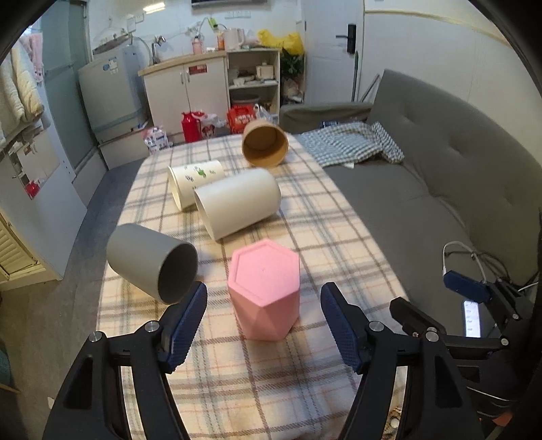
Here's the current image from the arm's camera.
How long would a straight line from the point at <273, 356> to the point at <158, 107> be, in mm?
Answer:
1944 mm
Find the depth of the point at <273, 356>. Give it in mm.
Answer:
179 mm
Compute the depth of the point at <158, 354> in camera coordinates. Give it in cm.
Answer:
6.4 cm
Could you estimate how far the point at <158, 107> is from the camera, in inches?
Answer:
55.1 in
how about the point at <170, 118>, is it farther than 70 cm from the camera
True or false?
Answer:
True
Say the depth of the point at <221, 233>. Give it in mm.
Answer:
252 mm
